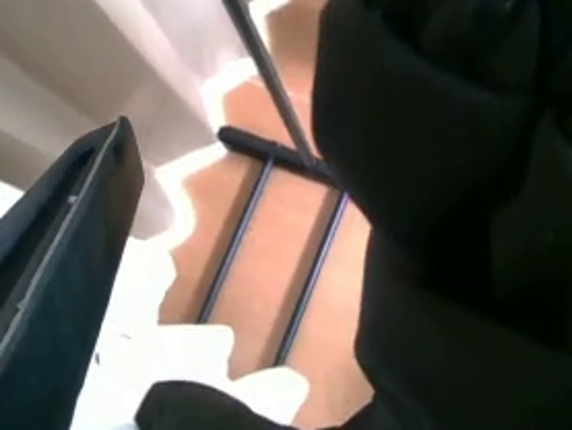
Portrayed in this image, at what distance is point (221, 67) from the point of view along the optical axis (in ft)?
4.390

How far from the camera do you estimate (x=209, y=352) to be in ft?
2.582

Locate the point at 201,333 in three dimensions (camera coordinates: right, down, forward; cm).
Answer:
(-9.6, 13.7, 81.5)

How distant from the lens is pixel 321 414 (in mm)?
1180

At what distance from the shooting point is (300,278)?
4.087 ft

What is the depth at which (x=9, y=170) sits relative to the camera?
2.476 feet

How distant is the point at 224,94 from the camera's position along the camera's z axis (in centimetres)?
136.1

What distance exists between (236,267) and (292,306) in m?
0.129

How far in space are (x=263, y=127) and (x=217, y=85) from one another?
133mm

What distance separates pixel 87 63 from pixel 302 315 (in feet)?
1.890

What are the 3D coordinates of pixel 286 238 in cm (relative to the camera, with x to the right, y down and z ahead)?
(0.4, 4.1, 126.7)

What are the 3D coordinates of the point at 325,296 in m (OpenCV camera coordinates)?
(0.075, 0.144, 1.228)

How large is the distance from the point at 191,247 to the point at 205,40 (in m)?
0.386

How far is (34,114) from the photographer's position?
83.7 cm

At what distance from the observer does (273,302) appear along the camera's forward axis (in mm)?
1245

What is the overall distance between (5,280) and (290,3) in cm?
134.7

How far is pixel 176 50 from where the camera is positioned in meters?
1.204
